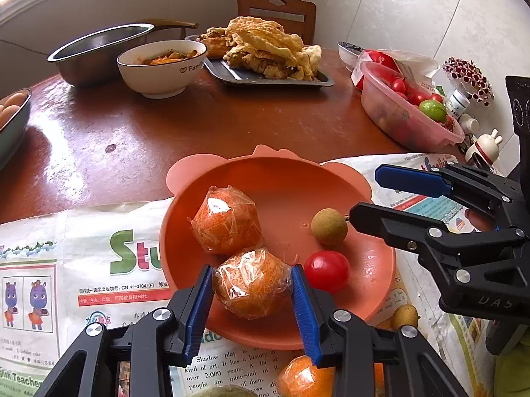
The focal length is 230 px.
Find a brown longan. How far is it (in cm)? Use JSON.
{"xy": [329, 227], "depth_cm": 15.1}
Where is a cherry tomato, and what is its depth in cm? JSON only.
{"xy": [327, 272], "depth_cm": 13.0}
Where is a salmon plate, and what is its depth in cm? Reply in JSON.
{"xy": [289, 187], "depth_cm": 18.0}
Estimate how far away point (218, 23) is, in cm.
82.6
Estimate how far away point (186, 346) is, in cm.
6.8
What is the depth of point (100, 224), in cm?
14.1
